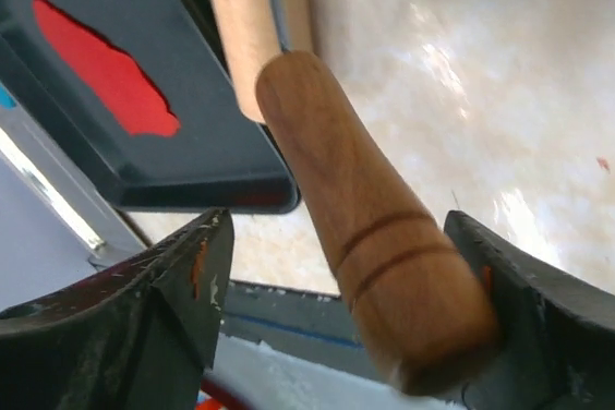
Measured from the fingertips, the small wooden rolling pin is 0.06m away.
